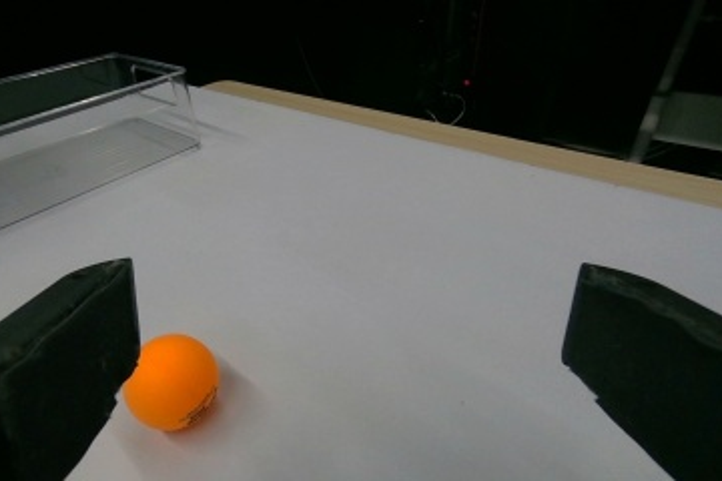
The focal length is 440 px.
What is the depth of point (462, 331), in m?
0.226
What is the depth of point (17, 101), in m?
0.433
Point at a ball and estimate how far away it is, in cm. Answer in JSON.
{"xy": [171, 383], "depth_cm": 17.4}
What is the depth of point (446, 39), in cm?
150.9
